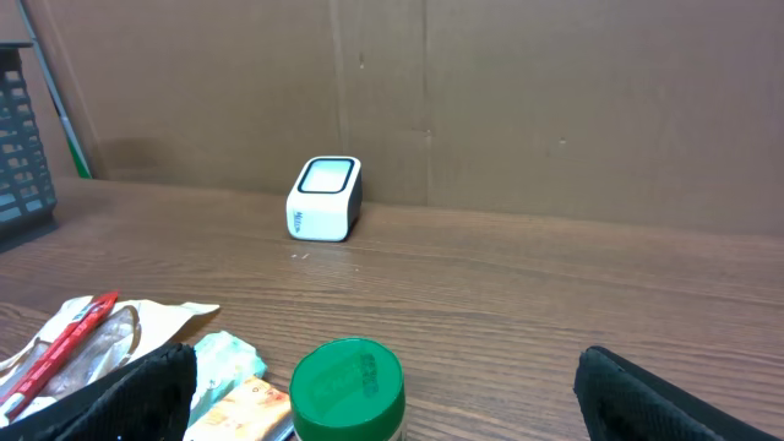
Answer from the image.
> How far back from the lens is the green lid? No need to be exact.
22 centimetres
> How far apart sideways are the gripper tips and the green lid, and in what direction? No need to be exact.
left by 2 centimetres
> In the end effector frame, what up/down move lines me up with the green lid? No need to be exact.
down by 11 centimetres
